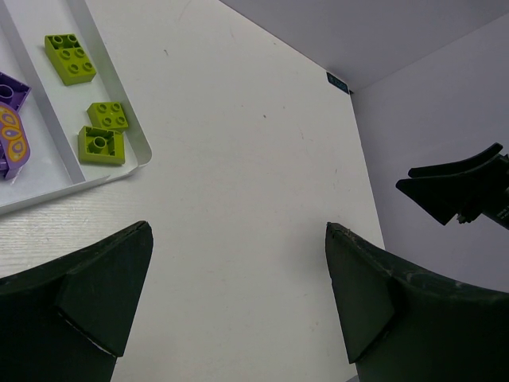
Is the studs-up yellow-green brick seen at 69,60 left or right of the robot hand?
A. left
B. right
A
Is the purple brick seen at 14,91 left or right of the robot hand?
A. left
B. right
A
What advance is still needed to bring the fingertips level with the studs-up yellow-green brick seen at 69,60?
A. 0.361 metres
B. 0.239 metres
B
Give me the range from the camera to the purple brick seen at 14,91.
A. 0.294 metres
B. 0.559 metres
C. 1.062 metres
A
